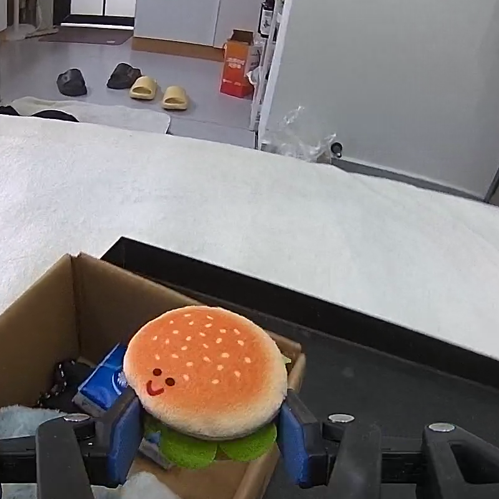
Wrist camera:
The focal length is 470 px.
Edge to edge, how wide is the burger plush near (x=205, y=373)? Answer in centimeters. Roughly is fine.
4 cm
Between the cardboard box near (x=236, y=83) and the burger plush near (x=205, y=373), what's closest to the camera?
the burger plush
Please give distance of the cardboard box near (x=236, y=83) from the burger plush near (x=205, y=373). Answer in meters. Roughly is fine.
1.98 m
